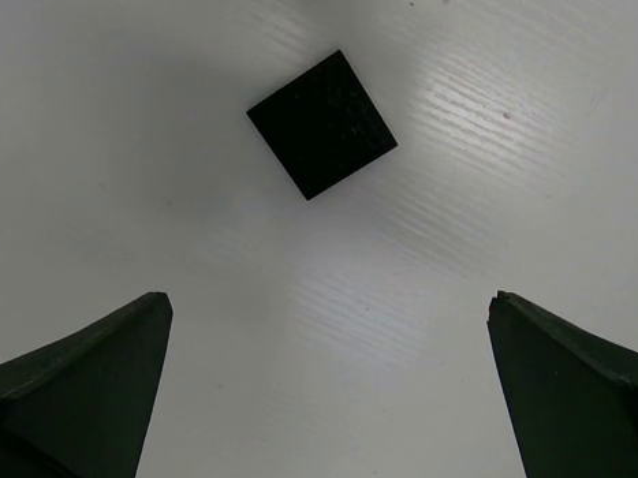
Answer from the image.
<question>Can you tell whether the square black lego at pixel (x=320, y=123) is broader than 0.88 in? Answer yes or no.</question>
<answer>Yes.</answer>
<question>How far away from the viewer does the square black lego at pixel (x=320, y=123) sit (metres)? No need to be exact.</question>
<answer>It's roughly 0.23 m from the lens.</answer>
